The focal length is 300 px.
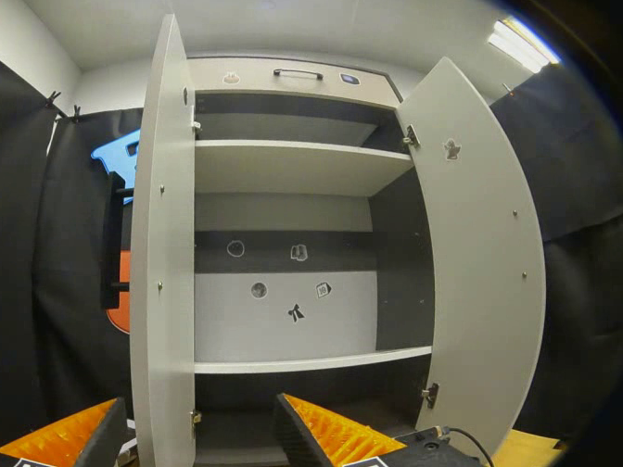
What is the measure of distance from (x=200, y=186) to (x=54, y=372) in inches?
31.10

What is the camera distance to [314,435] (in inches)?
3.88

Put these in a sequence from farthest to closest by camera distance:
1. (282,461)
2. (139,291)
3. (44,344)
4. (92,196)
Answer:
1. (92,196)
2. (44,344)
3. (282,461)
4. (139,291)

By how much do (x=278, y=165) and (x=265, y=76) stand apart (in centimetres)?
27.8

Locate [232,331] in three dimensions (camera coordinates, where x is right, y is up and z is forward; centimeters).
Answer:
(-18.5, -27.1, 66.7)

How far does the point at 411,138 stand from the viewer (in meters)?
0.659

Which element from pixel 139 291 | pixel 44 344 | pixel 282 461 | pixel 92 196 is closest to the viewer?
pixel 139 291

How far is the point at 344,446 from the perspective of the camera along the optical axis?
8.8cm

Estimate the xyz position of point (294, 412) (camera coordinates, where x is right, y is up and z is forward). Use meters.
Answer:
(-0.001, -0.094, 0.116)

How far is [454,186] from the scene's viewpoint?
1.734 feet

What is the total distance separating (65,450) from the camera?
0.164 feet

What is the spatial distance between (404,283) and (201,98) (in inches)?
26.92

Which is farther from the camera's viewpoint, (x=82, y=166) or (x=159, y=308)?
(x=82, y=166)

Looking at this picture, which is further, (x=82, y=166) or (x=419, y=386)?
(x=82, y=166)

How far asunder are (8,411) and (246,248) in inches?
34.27

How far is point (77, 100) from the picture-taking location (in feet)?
4.818

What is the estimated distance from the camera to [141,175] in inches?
8.64

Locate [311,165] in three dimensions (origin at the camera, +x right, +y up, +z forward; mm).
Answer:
(9, 172, 656)

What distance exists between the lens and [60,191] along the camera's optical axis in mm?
745

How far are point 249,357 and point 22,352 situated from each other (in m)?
0.680

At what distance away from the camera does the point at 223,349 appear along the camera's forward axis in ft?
2.137

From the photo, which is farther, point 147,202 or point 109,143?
point 109,143

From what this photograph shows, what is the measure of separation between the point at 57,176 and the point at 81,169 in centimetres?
9.6
